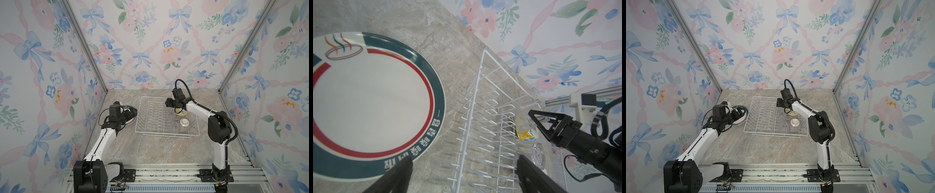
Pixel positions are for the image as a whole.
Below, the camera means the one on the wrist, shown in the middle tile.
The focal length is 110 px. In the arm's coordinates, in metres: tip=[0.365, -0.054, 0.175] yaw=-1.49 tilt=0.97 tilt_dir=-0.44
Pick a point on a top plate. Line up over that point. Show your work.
Top plate: pixel (371, 103)
Spot straight below the gripper: (423, 151)
Gap right in the image: about -0.084 m
Gap up in the image: about 0.070 m
Image right, in the arm's axes = (cos(yaw), sin(yaw)) = (cos(-1.49), sin(-1.49)) = (0.081, -0.997)
Image up, in the arm's axes = (-sin(yaw), cos(yaw)) = (0.997, 0.081)
Move = gap right * image right + gap up * image up = -0.084 * (0.081, -0.997) + 0.070 * (0.997, 0.081) = (0.063, 0.089) m
Target = tip + move = (0.365, -0.054) + (0.063, 0.089) = (0.428, 0.035) m
Length of the move = sqrt(0.063^2 + 0.089^2) = 0.109 m
Lined up before the move (within 0.02 m)? 0.109 >= 0.02, so no
